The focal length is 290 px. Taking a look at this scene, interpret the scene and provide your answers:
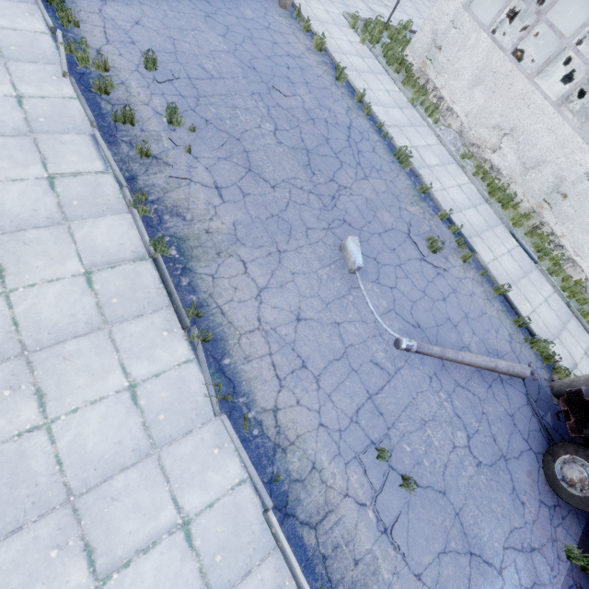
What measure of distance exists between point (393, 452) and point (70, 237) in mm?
6860

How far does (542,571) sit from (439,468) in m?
2.77

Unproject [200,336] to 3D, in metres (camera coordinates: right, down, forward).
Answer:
(-1.55, 0.69, 4.83)

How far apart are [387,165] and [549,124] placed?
21.2 feet

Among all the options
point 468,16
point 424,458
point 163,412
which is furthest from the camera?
point 468,16

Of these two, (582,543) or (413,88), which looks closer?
(582,543)

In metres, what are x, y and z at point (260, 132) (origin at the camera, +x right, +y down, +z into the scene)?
(-0.90, -4.34, 7.91)

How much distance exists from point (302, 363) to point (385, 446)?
2.11 m

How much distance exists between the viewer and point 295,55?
1039cm

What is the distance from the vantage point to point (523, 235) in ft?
37.4

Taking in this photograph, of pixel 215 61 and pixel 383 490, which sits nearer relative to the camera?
pixel 383 490

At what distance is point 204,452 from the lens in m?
4.38

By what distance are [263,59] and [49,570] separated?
491 inches

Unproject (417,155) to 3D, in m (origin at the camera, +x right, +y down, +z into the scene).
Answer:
(4.49, -5.06, 10.77)

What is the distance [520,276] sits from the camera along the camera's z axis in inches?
394

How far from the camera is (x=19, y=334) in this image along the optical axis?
4.11 metres

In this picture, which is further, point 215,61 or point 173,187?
point 215,61

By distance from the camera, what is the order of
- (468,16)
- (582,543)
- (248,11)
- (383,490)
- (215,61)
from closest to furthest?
(383,490)
(582,543)
(215,61)
(248,11)
(468,16)

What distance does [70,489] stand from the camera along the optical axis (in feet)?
12.0

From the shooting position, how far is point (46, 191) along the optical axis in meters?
5.07

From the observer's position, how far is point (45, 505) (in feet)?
11.6

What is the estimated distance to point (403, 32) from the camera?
50.6 ft

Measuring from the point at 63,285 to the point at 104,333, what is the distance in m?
1.00
